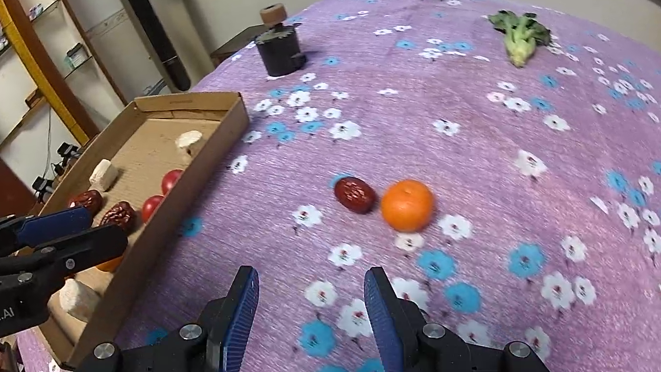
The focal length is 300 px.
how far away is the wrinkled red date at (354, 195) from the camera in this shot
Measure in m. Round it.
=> 0.20 m.
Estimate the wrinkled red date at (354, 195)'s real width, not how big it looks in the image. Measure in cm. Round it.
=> 2 cm.
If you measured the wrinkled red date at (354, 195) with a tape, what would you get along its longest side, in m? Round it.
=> 0.03 m.
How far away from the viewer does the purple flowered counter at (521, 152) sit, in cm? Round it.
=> 18 cm.
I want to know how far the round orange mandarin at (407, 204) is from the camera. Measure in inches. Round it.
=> 7 in.
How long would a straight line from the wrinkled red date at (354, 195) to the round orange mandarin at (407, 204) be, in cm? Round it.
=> 4 cm.
